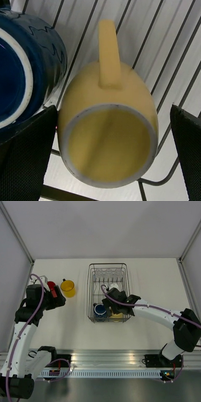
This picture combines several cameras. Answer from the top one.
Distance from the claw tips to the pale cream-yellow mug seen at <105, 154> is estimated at 0.039 m.
